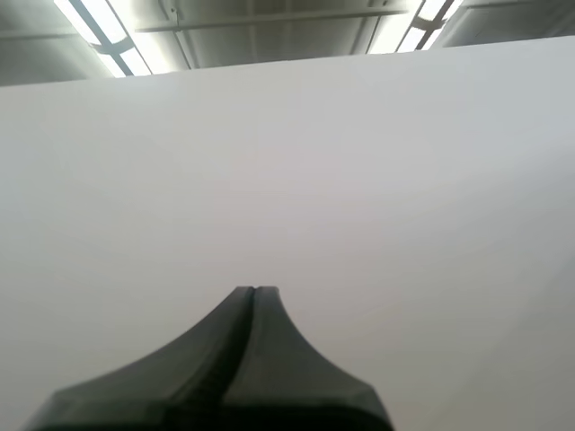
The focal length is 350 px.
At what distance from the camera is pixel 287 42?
234.1cm

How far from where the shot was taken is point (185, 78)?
546mm

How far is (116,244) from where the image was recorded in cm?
49.3

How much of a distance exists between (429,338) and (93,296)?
47.1cm

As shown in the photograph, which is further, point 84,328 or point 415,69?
point 415,69

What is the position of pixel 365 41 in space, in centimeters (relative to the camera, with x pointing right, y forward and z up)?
(49.3, 240.7, 120.0)

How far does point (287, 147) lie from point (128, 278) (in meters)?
0.293

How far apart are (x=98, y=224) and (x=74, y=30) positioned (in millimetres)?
2177

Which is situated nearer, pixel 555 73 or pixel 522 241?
pixel 522 241

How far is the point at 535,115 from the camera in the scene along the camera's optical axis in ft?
1.774

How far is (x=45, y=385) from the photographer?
1.514ft

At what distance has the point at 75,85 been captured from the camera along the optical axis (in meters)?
0.542

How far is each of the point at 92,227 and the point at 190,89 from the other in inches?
10.00

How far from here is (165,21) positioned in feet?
6.870

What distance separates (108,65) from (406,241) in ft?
7.730

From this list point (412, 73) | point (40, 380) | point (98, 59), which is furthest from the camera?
point (98, 59)

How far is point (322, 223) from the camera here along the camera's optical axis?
502mm

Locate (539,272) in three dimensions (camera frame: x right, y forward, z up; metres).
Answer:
(0.358, 0.505, -0.085)

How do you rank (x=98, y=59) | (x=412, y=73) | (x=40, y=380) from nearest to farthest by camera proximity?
(x=40, y=380)
(x=412, y=73)
(x=98, y=59)

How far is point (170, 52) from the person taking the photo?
7.795ft

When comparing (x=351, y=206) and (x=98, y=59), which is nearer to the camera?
(x=351, y=206)

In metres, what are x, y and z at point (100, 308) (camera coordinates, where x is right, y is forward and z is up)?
(-0.267, 0.478, -0.130)

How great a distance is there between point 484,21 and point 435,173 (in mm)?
2467
